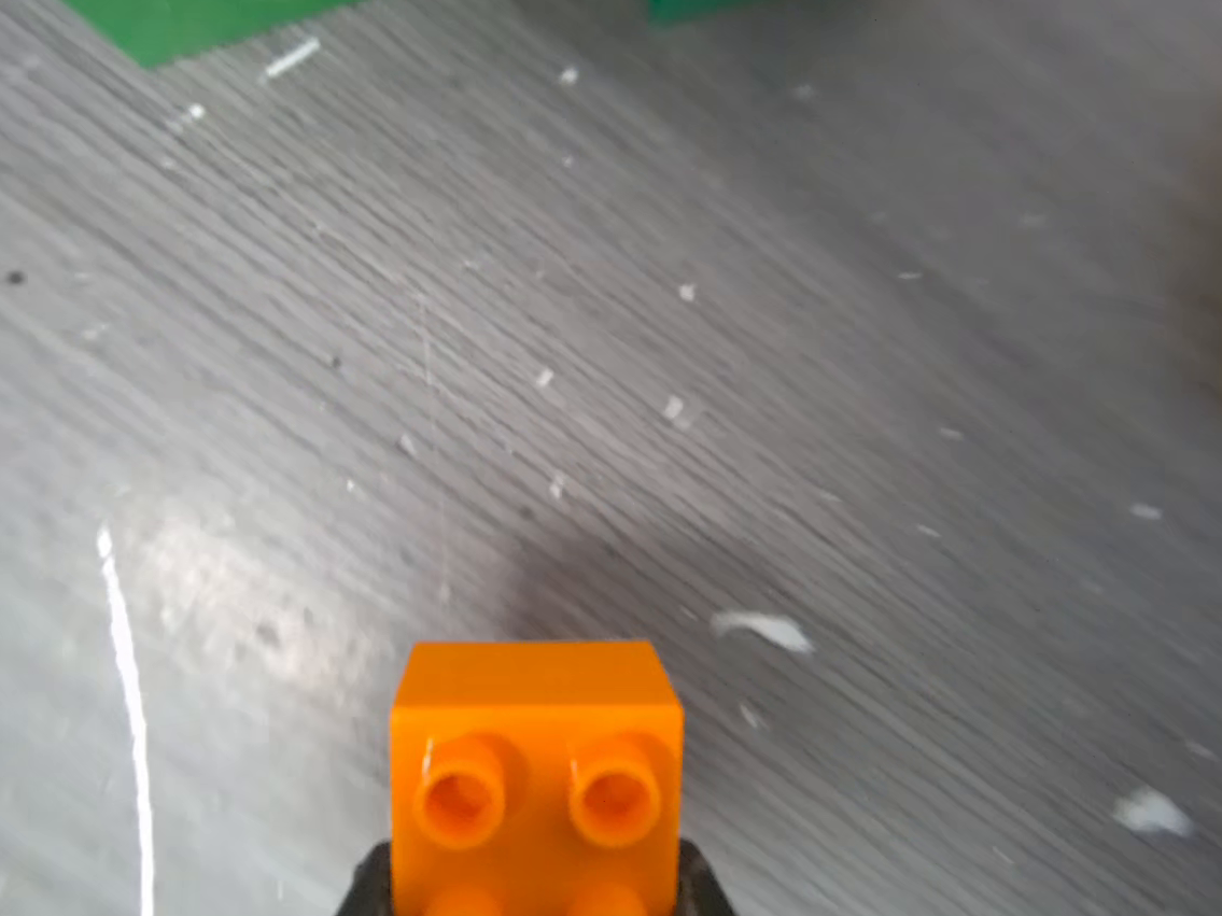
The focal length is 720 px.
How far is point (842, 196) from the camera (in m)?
0.109
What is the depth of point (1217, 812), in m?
0.119
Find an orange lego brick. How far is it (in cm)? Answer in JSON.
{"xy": [532, 730], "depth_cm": 7.6}
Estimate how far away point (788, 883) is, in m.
0.119
